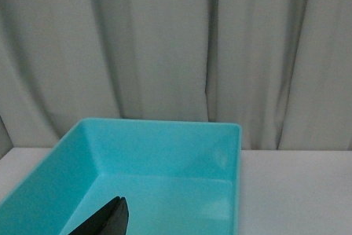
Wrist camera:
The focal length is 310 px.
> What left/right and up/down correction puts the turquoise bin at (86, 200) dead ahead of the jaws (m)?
left by 0.206; down by 0.247
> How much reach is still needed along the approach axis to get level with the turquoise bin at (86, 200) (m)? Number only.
0.274
